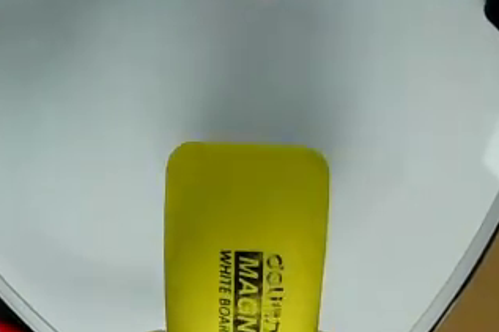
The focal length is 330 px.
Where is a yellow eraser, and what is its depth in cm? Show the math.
Position in the image: (247, 205)
Edge pixels: (166, 297), (320, 297)
Span in the image = 320 - 166 = 154 px
Real span ≈ 4.3 cm
Depth = focal length * real span / span in the image = 330 * 4.3 / 154 = 9.2 cm
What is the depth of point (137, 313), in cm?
22.3
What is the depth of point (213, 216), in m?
0.087
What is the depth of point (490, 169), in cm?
22.6
